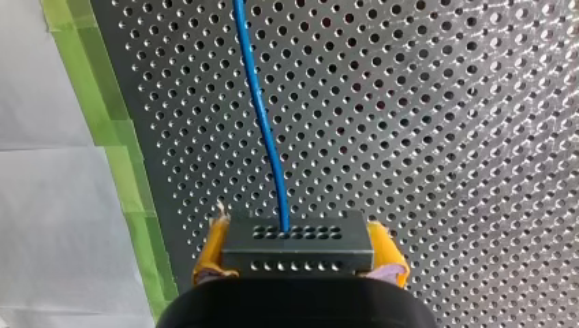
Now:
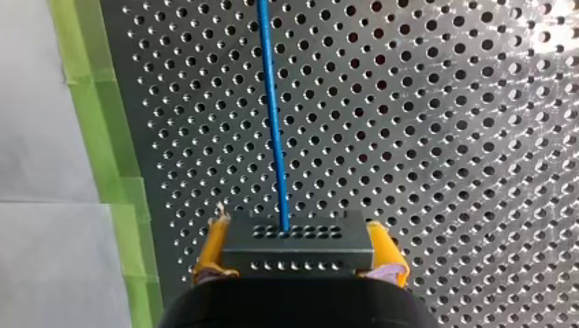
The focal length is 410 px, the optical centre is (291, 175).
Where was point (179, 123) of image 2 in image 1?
[162, 65]
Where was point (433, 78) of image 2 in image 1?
[397, 7]
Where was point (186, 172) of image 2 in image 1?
[172, 112]
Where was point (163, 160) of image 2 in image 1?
[149, 101]
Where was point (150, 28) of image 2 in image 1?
out of view
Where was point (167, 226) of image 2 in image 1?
[159, 164]
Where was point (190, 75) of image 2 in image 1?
[168, 17]
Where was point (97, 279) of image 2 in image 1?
[99, 218]
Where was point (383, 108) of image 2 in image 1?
[352, 39]
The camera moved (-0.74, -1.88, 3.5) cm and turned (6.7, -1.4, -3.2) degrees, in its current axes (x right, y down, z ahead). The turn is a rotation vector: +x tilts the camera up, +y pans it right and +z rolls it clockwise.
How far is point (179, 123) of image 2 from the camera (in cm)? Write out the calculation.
Match in image 1: (162, 65)
Lens distortion: small
With the camera's turn undone = (162, 65) rotated by (-6.7, 1.4, 3.2) degrees = (181, 109)
Shift in y = 109 - 123 = -14 px
Pixels from centre = 109 - 175 = -66 px
Depth = (focal length × move down - pixels from centre × move ahead) / shift = (410 × (-1.88) - (-66) × 3.5) / (-14) = (-770.8 - (-231)) / (-14) = -539.8 / (-14) = 38.6 cm
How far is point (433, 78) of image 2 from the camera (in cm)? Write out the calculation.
Match in image 1: (397, 7)
Lens distortion: small
With the camera's turn undone = (397, 7) rotated by (-6.7, 1.4, 3.2) degrees = (411, 66)
Shift in x = 411 - 433 = -22 px
Pixels from centre = 411 - 291 = 120 px
Depth = (focal length × move right - pixels from centre × move ahead) / shift = (410 × (-0.74) - 120 × 3.5) / (-22) = (-303.4 - 420) / (-22) = -723.4 / (-22) = 32.9 cm
